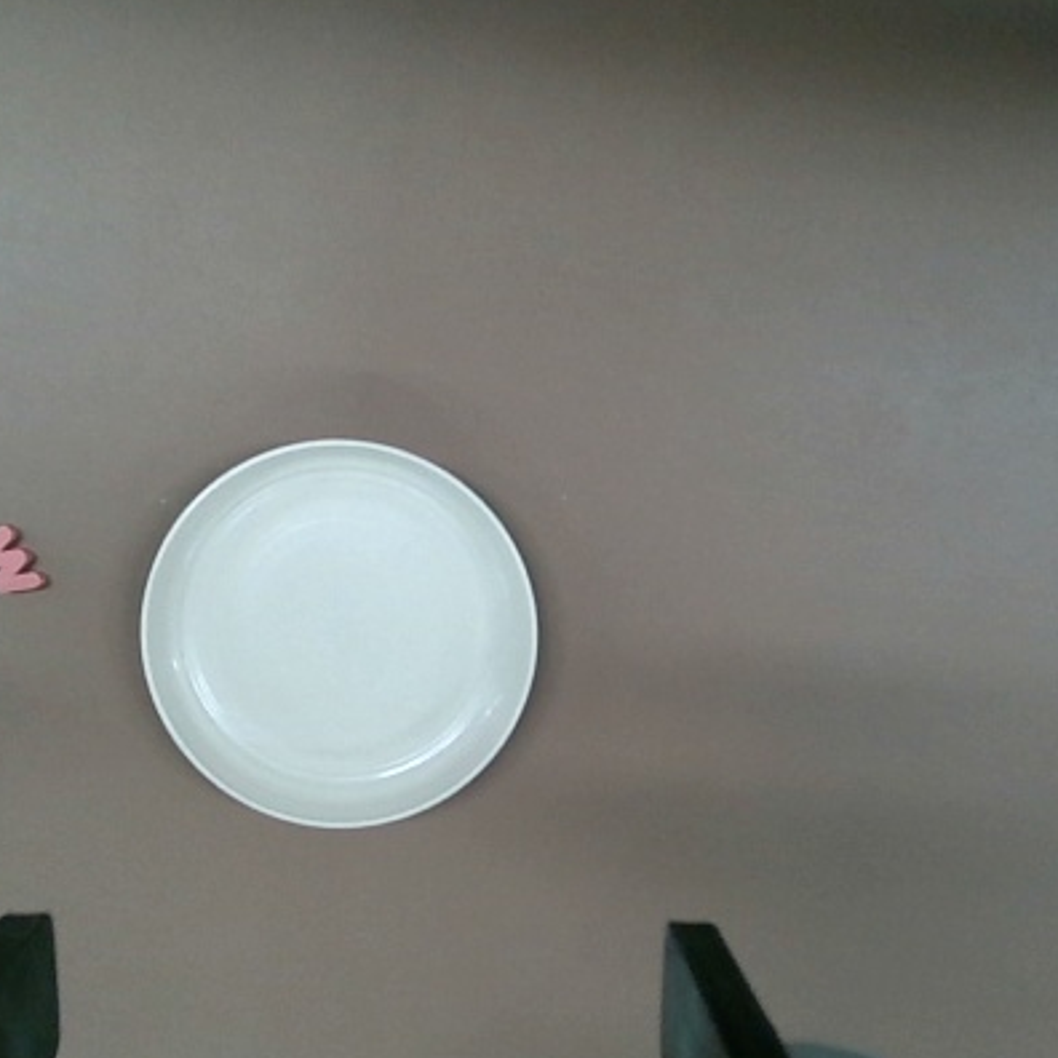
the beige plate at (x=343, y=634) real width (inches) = 7.8
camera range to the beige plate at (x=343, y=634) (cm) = 53.7
